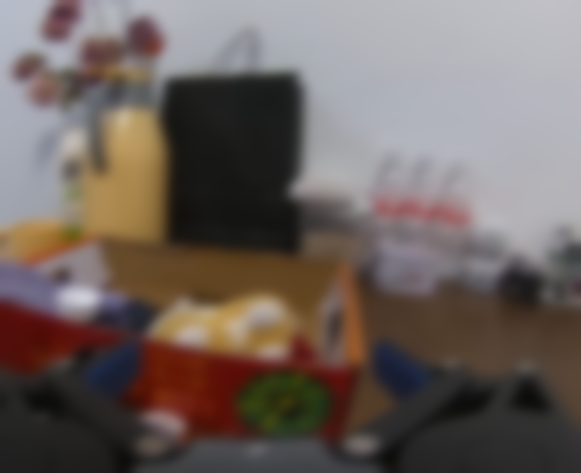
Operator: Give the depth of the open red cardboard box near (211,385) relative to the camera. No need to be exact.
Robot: 0.20 metres.
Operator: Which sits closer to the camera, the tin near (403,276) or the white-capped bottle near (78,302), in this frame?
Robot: Going with the white-capped bottle.
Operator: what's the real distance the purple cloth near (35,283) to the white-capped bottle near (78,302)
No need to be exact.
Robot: Looks like 0.07 metres.
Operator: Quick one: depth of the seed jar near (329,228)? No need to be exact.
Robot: Roughly 0.55 metres.
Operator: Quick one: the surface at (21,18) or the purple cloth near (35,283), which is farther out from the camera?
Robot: The farther one is the surface at (21,18).
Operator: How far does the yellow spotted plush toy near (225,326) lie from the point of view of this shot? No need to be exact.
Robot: I'd say 0.23 metres.
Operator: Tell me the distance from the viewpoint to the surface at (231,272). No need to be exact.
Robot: Roughly 0.42 metres from the viewpoint.
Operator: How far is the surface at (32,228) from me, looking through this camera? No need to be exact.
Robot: Estimated at 0.46 metres.
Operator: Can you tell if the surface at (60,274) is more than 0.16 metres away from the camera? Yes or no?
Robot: Yes.
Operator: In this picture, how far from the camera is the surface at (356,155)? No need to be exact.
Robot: Maybe 0.65 metres.
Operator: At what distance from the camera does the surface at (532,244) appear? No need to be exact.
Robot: 0.62 metres or so.
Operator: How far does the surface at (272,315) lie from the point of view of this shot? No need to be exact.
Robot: I'd say 0.23 metres.
